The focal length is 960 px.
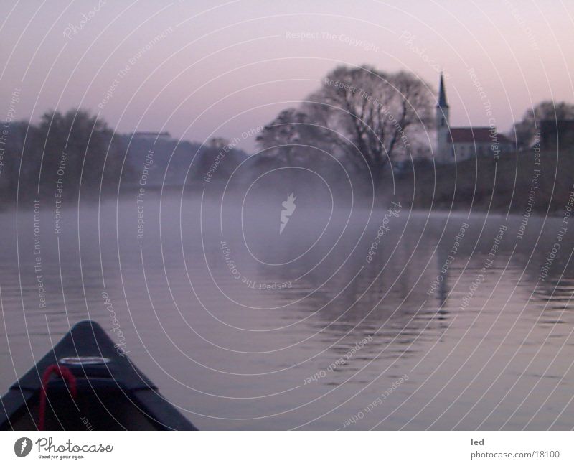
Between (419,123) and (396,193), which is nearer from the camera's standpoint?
(419,123)

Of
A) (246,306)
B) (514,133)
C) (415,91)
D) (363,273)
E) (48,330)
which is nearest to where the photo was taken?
(48,330)

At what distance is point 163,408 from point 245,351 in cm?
440

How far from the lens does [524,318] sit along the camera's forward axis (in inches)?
555

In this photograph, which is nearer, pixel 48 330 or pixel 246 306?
pixel 48 330

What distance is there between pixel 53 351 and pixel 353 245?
2290 cm

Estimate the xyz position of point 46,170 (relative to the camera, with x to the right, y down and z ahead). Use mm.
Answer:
(-7206, -1869, 28594)

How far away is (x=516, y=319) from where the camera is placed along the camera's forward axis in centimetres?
1407

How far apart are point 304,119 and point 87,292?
40.5 ft

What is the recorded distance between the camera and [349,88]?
104ft

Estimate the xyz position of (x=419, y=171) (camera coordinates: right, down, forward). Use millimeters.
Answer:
(5613, -2586, 40500)

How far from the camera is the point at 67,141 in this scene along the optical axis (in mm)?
24500

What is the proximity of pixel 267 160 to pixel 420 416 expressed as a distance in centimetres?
1747

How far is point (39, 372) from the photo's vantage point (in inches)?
318

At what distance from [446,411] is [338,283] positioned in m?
10.7

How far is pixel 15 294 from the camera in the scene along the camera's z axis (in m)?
17.2

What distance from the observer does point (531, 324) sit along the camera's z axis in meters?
13.7

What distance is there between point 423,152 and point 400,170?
121 centimetres

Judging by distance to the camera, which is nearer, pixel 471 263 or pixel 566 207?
pixel 471 263

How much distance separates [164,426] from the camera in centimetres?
753

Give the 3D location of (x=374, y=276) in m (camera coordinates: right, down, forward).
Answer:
(1.96, 0.97, 21.52)

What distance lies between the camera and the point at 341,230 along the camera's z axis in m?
40.9

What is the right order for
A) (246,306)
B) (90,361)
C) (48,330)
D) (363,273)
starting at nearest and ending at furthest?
(90,361) → (48,330) → (246,306) → (363,273)
